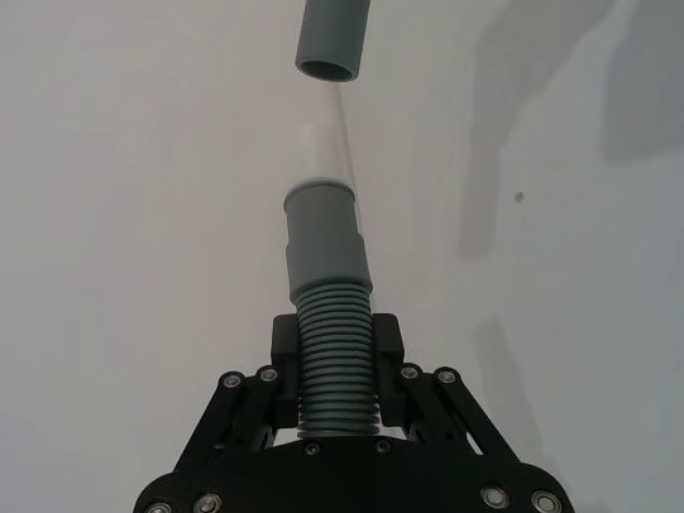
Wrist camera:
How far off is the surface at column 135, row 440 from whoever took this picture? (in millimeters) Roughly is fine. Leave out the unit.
327
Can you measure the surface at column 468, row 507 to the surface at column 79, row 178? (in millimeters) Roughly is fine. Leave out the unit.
382
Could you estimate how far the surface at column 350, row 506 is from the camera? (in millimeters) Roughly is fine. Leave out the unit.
91
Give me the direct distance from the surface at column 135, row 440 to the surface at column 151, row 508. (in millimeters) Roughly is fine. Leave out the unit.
269
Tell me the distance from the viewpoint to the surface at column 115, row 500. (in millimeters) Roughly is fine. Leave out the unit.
314
